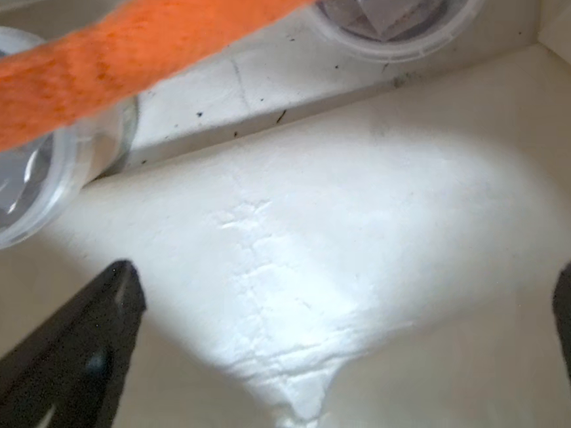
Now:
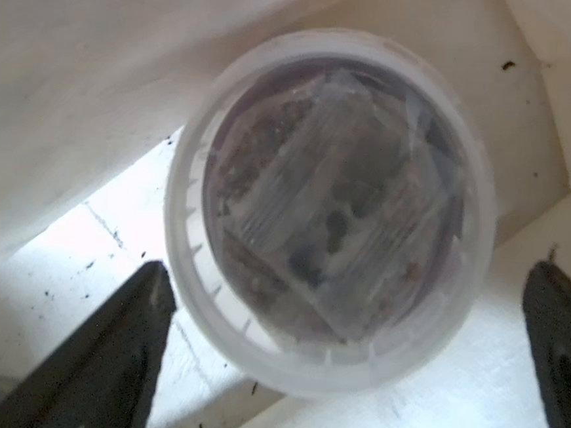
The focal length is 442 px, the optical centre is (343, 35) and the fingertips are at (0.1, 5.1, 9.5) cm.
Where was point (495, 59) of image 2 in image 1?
out of view
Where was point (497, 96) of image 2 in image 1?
out of view
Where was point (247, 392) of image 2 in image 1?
[274, 119]
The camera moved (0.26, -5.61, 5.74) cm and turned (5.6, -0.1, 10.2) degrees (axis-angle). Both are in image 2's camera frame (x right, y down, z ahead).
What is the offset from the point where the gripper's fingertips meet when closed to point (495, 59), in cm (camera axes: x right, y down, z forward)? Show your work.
In image 1: out of view, so can't triangulate
Estimated depth ≈ 15.8 cm
Right of the camera = (x − centre x) × depth ÷ focal length = (495 − 343) × 15.8 ÷ 442 = 5.4 cm
Down from the camera = (y − centre y) × depth ÷ focal length = (59 − 35) × 15.8 ÷ 442 = 0.9 cm
From the fingertips = (right, down, depth) − fingertips = (5.4, 0.9, 15.8) − (0.1, 5.1, 9.5) = (5.3, -4.2, 6.3) cm
Between the fingers? no
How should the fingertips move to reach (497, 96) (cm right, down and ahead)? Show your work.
In image 1: out of view, so can't triangulate
Estimated depth ≈ 15.5 cm
Right of the camera = (x − centre x) × depth ÷ focal length = (497 − 343) × 15.5 ÷ 442 = 5.4 cm
Down from the camera = (y − centre y) × depth ÷ focal length = (96 − 35) × 15.5 ÷ 442 = 2.1 cm
From the fingertips = (right, down, depth) − fingertips = (5.4, 2.1, 15.5) − (0.1, 5.1, 9.5) = (5.3, -3.0, 6.0) cm
Between the fingers? no
